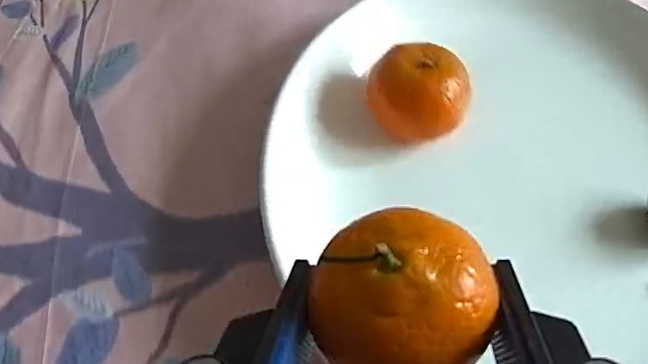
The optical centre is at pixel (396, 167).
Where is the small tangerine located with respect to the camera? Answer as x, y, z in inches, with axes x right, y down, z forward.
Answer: (0.3, -0.7, 8.5)
